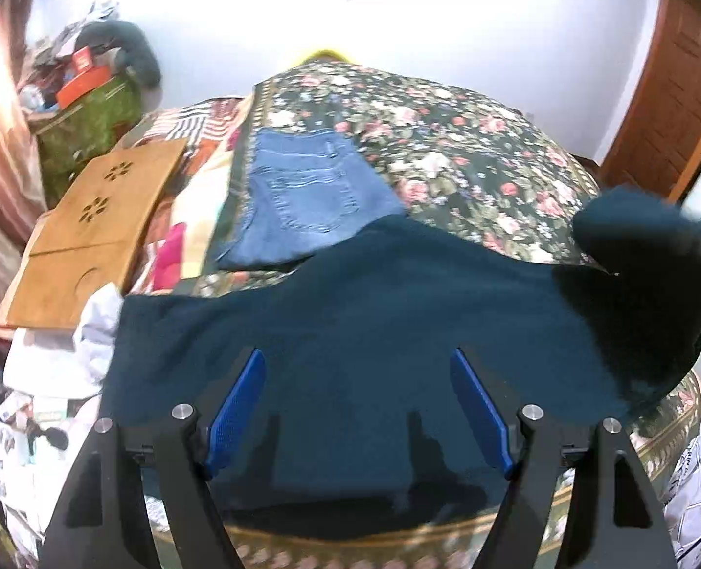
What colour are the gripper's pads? Blue.
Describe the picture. Two dark gripper arms with blue pads reach over a dark teal cloth spread on a floral bedspread, with folded blue denim behind it and a wooden board and clutter to the left.
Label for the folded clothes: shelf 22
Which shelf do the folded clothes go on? Shelf 22.
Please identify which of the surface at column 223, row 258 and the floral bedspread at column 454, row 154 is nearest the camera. the surface at column 223, row 258
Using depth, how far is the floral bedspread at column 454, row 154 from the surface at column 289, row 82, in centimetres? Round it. 44 cm
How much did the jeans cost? Can't tell from the photo.
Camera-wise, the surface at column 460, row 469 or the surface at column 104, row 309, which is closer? the surface at column 460, row 469
